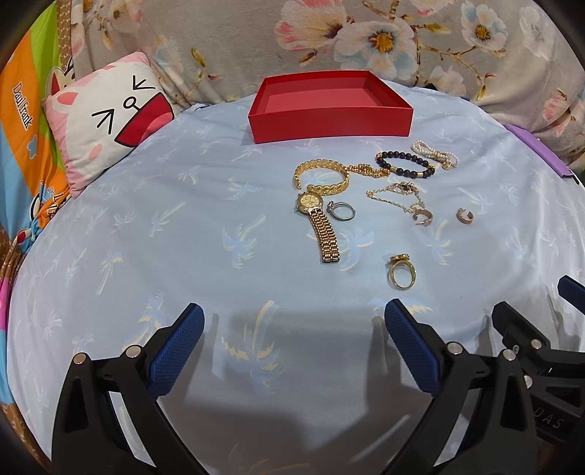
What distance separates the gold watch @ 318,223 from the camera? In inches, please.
Roughly 7.1 in from the viewpoint.
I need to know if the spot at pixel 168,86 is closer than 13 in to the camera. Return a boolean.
false
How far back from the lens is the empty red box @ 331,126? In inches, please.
11.4 in from the camera.
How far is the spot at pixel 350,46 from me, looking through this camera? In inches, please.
The spot at pixel 350,46 sits about 15.7 in away.
